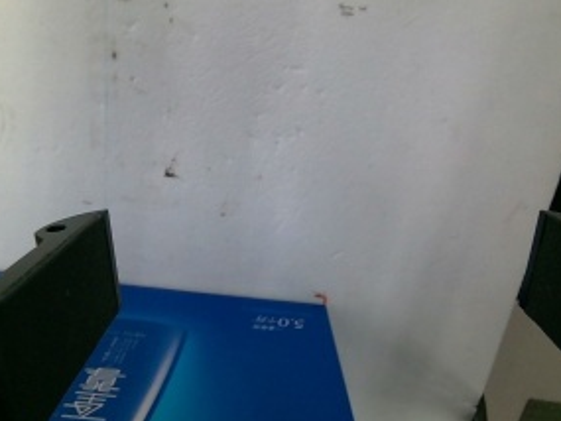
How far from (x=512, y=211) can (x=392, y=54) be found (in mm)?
138

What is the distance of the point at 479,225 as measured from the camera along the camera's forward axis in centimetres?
29.7

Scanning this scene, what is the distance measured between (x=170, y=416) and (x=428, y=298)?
0.203 metres

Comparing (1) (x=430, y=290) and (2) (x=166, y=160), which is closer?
(2) (x=166, y=160)

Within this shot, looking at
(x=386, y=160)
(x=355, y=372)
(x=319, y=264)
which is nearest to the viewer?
(x=386, y=160)

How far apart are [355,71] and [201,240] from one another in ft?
0.483

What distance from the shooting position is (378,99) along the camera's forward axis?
0.877ft

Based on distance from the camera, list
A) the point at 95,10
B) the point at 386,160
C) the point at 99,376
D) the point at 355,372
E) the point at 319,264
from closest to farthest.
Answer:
the point at 99,376
the point at 95,10
the point at 386,160
the point at 319,264
the point at 355,372

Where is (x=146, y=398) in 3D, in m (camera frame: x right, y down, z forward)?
(-0.062, 0.087, 0.196)

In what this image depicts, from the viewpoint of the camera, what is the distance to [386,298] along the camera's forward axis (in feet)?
1.019

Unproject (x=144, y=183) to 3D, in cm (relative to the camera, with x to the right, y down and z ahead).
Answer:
(-8.7, -1.7, 27.6)

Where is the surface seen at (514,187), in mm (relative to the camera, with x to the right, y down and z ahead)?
(159, -15, 289)

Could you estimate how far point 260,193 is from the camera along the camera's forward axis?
282 mm

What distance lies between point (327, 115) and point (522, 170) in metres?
0.138

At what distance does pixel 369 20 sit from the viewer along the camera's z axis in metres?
0.253

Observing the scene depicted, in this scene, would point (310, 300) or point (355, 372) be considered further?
point (355, 372)

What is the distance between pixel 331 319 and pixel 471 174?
14.1 cm

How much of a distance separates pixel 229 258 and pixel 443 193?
6.01 inches

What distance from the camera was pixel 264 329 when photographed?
266 millimetres

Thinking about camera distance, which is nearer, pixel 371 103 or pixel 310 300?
pixel 371 103

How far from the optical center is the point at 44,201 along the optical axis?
0.276 meters

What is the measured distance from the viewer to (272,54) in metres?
0.256

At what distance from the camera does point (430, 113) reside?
0.271m
